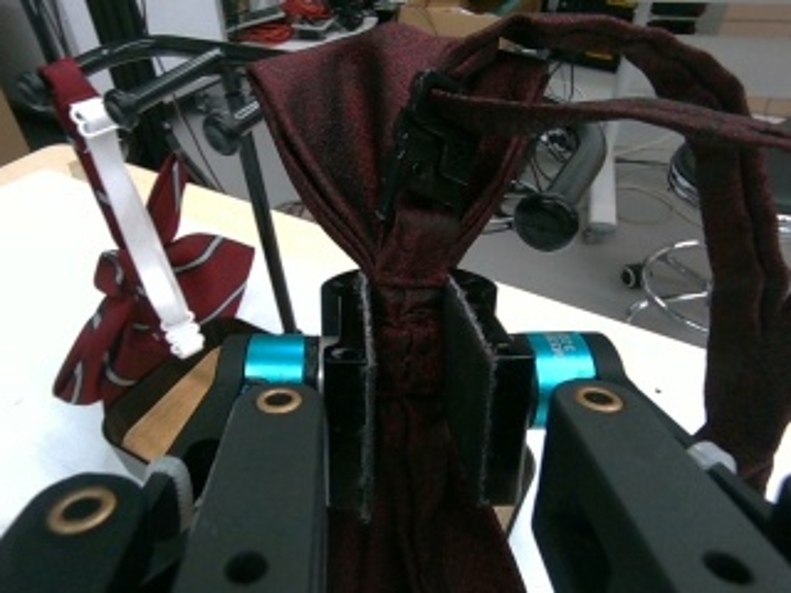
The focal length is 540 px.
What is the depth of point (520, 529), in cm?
24.6
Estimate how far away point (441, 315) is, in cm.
9.8
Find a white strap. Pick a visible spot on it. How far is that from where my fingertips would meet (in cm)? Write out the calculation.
Where the fingertips would meet: pixel (390, 327), depth ≈ 11.2 cm
White strap: pixel (87, 112), depth ≈ 18.8 cm
Ahead = object depth − fingertip depth = 18.8 − 11.2 = 7.6 cm
Right of the fingertips ≈ -10.0 cm
Down from the fingertips ≈ -7.1 cm
Distance = √(ahead² + right² + down²) = √(7.6² + (-10.0)² + (-7.1)²) = 14.4 cm
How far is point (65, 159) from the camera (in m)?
0.601
